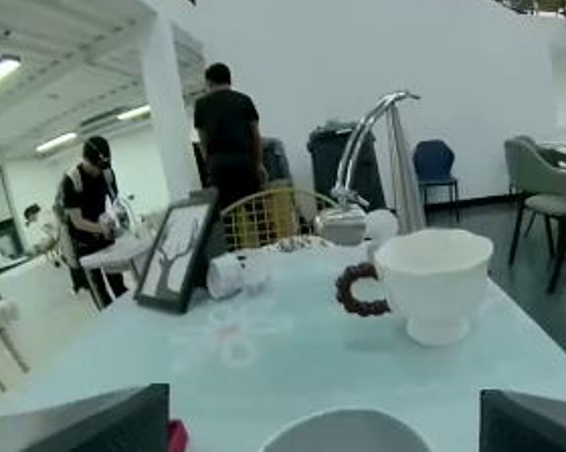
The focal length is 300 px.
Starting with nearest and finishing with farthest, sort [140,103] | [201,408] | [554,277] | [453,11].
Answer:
1. [201,408]
2. [554,277]
3. [453,11]
4. [140,103]

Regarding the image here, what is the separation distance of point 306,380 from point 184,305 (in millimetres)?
261

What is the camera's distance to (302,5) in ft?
9.303

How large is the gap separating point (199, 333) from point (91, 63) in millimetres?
3997

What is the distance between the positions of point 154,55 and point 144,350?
292.1 centimetres

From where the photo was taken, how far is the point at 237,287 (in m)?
0.472

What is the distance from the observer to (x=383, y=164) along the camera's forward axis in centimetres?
301.2

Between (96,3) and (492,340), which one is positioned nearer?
(492,340)

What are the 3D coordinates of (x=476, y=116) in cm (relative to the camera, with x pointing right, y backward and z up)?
(198.0, -274.4, 119.0)

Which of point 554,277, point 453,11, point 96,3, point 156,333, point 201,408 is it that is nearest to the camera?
point 201,408

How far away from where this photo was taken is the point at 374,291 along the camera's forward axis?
28.5 centimetres

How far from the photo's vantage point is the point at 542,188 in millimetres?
1217

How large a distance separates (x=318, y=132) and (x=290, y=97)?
769 millimetres

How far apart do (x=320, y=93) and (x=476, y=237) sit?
3.058m

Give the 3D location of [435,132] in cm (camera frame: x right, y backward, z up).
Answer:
(154.5, -285.6, 99.2)

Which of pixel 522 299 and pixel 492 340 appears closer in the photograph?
pixel 492 340

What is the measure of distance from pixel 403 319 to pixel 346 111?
3.000 meters

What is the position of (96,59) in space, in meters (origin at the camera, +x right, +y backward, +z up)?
(-2.103, -2.994, 1.855)

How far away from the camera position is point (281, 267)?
0.548m

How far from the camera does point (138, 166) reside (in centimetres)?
477.7

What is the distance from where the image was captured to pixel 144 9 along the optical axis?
228.3cm

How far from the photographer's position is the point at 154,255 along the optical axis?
554 millimetres

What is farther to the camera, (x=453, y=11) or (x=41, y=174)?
(x=41, y=174)
